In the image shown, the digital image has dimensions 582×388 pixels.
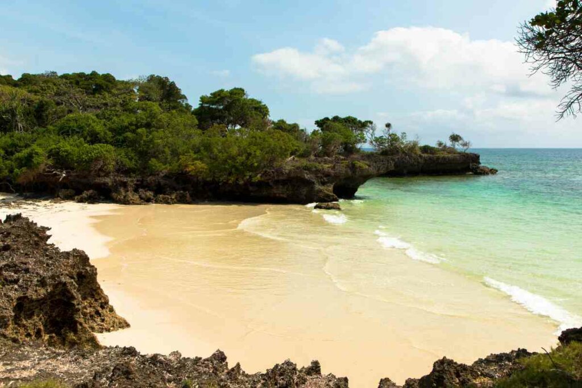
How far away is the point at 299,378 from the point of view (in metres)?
4.55

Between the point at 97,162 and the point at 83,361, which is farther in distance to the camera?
the point at 97,162

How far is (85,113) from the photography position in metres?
34.6

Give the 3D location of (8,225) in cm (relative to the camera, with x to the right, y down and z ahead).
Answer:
(-606, 68, 866)

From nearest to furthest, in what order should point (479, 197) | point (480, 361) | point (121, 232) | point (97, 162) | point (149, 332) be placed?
point (480, 361), point (149, 332), point (121, 232), point (97, 162), point (479, 197)

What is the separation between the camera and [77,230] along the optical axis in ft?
54.4

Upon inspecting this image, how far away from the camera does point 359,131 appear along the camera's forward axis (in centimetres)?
4688

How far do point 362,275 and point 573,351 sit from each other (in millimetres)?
7186

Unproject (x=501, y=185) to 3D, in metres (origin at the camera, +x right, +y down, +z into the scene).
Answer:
(22.46, -0.91, 43.00)

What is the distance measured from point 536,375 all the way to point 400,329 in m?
4.19

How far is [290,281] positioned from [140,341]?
4.68 meters

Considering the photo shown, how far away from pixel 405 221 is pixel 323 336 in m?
14.7

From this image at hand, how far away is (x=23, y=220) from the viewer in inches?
356

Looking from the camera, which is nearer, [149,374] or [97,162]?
[149,374]

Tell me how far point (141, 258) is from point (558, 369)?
11.5 m

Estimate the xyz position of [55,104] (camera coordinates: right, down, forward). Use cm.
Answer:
(-2336, -887, 4006)

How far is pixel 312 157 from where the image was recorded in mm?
31719

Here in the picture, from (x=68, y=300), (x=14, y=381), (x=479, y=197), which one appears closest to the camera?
(x=14, y=381)

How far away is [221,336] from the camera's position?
764 centimetres

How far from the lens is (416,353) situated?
23.8 ft

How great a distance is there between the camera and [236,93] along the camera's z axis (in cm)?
4659

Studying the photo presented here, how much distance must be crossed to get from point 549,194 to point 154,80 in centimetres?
4887

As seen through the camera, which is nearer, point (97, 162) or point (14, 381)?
point (14, 381)
